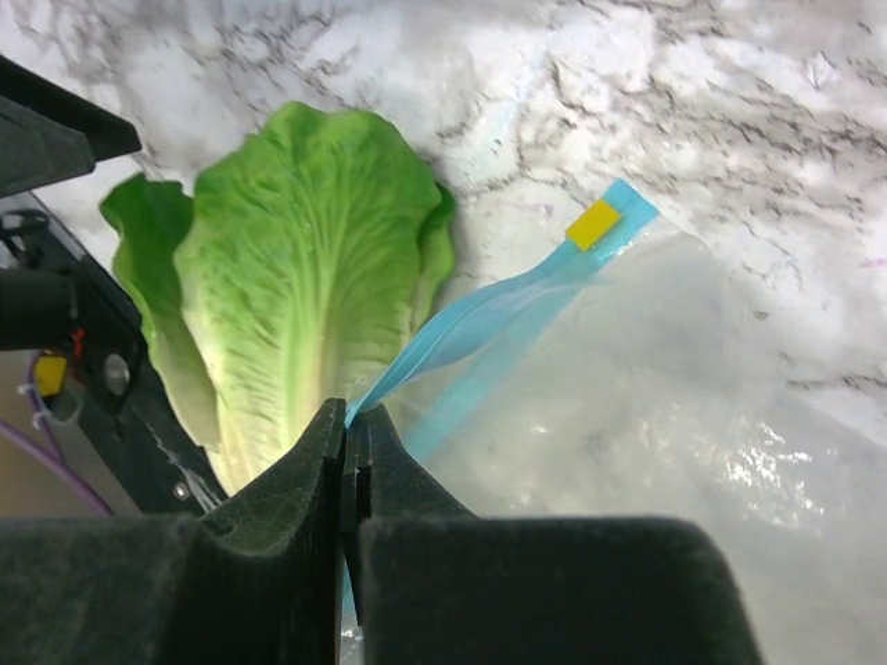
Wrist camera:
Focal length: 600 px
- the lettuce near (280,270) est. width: 15 centimeters
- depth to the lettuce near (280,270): 24 centimeters
